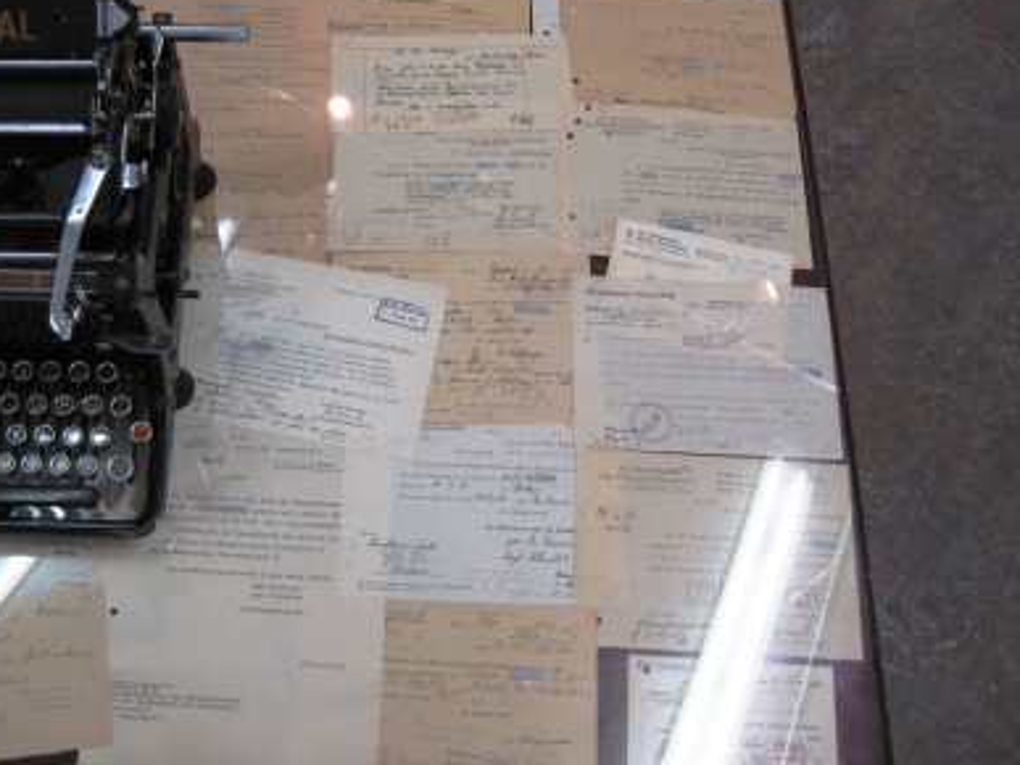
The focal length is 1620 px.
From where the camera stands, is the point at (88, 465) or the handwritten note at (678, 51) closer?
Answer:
The point at (88, 465)
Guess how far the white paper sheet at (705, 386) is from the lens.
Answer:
1.221 metres
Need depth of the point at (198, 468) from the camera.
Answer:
1.186 metres
